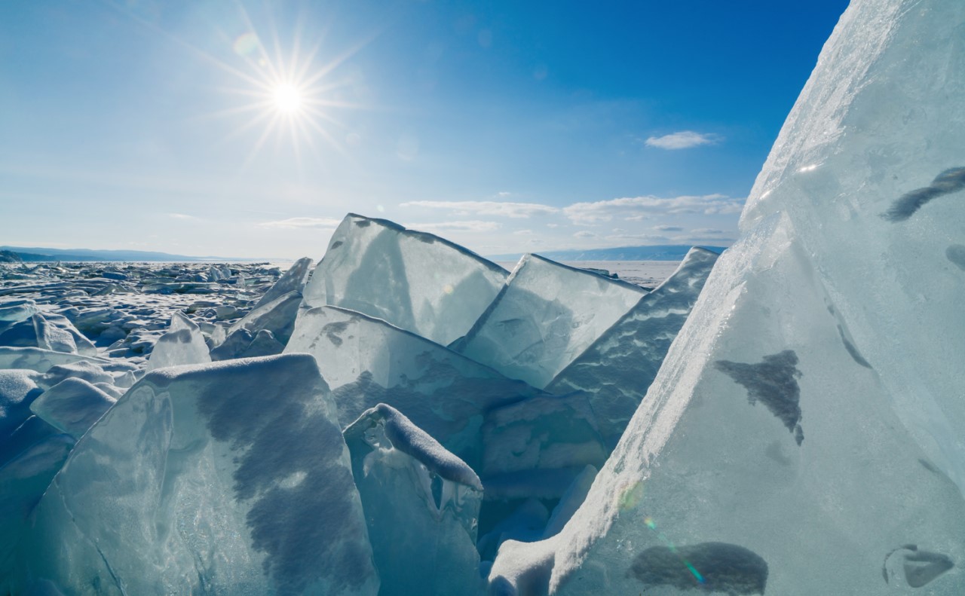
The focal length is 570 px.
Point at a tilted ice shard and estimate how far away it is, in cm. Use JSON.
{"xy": [402, 376], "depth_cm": 176.3}
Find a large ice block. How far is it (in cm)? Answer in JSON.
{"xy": [206, 491], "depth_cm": 109.7}
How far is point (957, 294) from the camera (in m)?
0.88
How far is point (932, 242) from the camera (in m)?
0.90
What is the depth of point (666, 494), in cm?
89.1
